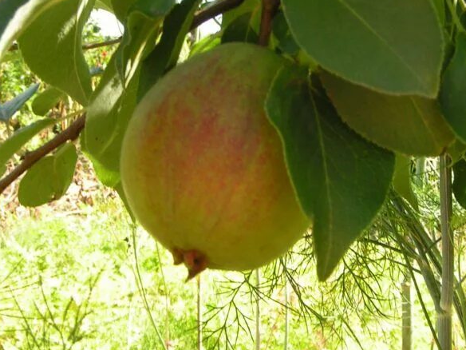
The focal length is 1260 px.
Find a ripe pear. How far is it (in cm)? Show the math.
Pixel: (211, 162)
Opposite edges: (202, 54), (223, 268)
Apparent size = sqrt((223 - 202)**2 + (268 - 54)**2) = 215 px
Real size ~ 6.7 cm
Depth = focal length * real size / apparent size = 1260 * 6.7 / 215 = 39.3 cm
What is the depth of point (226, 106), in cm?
39.2
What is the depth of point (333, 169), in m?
0.393
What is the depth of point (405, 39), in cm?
37.1
